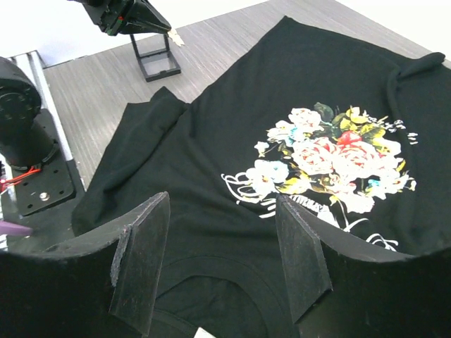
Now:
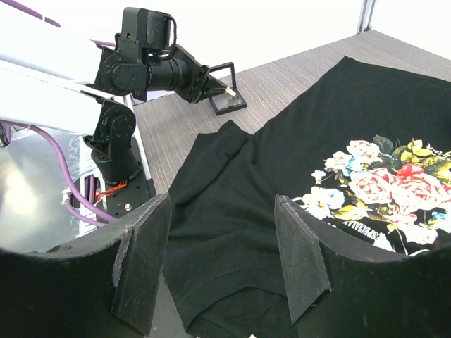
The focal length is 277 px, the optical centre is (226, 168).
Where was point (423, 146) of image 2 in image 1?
[360, 114]
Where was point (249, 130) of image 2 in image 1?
[186, 99]
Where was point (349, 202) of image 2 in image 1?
[293, 174]
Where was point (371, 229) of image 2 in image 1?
[314, 202]
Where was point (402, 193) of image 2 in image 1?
[342, 162]
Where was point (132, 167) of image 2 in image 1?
[45, 147]
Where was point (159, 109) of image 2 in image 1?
[77, 73]
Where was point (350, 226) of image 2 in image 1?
[295, 200]
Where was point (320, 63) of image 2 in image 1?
[260, 23]
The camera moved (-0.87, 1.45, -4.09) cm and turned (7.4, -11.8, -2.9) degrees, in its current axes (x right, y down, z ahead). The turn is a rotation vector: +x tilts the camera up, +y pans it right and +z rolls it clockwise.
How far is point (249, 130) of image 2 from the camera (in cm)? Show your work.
In image 1: (186, 99)
Lens distortion: small
Corrected for the turn = (186, 99) rotated by (-7.4, 11.8, 2.9) degrees = (246, 136)
Shift in y = 136 − 130 = 6 px, too small to triangulate
Estimated depth ≈ 54.1 cm
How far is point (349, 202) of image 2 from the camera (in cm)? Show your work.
In image 1: (293, 174)
Lens distortion: small
Corrected for the turn = (293, 174) rotated by (-7.4, 11.8, 2.9) degrees = (357, 217)
Shift in y = 217 − 202 = 15 px
Pixels from centre = 217 − 168 = 49 px
Depth = (focal length × move down − pixels from centre × move ahead) / shift = (277 × 1.45 − 49 × (-4.09)) / 15 = (401.65 − (-200.41)) / 15 = 602.06 / 15 = 40.1 cm
